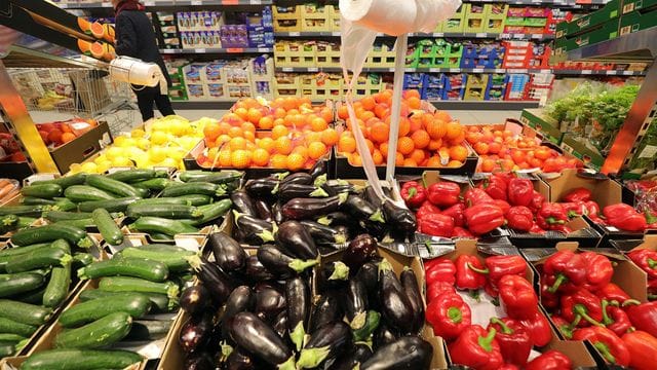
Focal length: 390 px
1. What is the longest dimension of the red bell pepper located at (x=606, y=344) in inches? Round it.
around 4in
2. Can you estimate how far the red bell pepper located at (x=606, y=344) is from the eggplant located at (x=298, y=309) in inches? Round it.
around 23in
